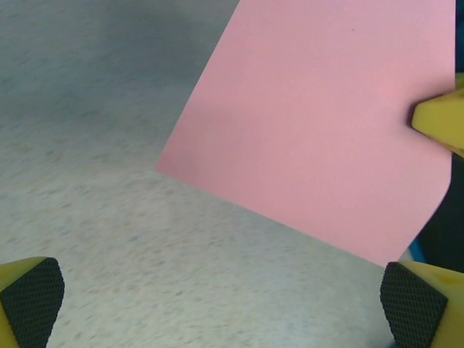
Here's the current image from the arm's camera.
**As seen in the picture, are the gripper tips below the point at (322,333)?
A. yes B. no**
B.

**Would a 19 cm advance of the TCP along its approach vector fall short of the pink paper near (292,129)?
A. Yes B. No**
B.

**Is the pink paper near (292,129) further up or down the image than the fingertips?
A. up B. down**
A.

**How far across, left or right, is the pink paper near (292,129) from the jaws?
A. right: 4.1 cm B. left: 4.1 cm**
A.

